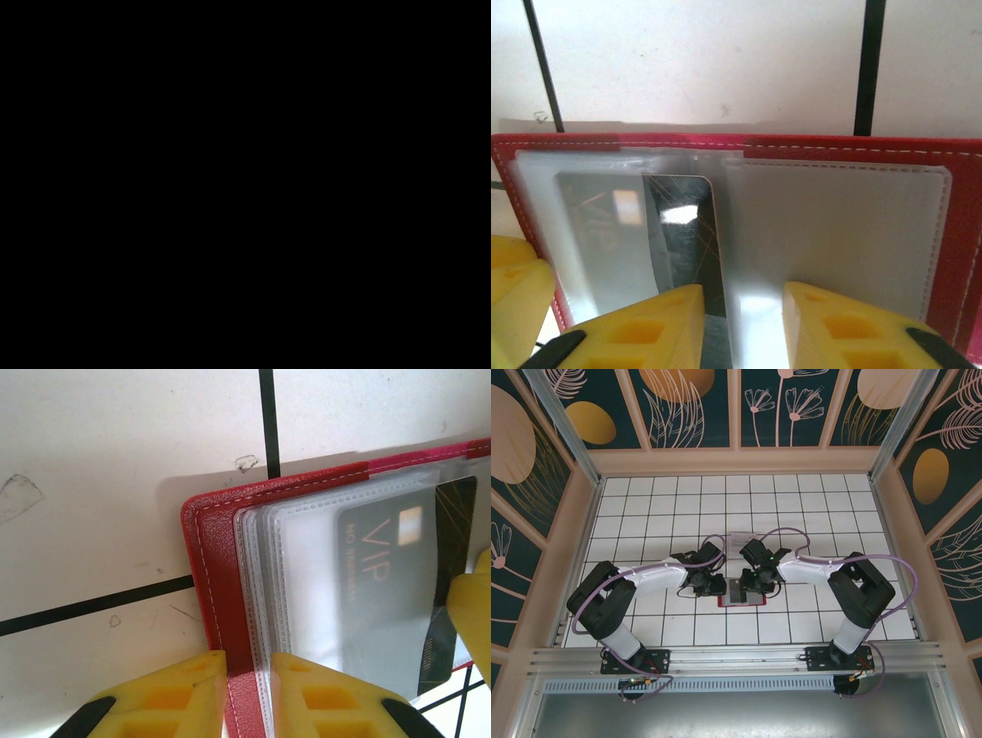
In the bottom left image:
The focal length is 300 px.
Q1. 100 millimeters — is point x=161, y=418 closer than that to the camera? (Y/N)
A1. Y

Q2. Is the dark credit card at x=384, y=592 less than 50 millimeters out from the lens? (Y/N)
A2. N

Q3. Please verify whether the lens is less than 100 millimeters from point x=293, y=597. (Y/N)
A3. Y

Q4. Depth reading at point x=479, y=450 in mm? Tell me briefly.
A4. Close to 106 millimeters.

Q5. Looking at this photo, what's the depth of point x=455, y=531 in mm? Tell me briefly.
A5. The depth is 99 millimeters.

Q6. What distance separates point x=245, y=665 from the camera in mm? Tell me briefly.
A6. Approximately 95 millimeters.

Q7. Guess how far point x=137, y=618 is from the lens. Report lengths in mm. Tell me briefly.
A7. Point x=137, y=618 sits about 86 millimeters away.

